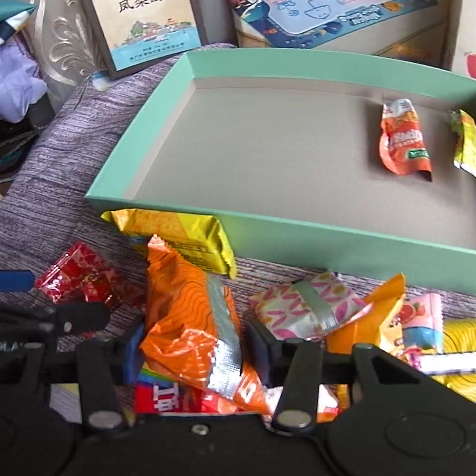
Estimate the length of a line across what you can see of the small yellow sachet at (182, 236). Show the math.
Physical size ≈ 9.6 cm
Edges: (101, 216), (231, 249)
Size in pixels = sqrt((231 - 101)^2 + (249 - 216)^2) = 134 px
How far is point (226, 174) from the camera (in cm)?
29.0
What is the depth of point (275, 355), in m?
0.10
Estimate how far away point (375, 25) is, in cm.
30.9
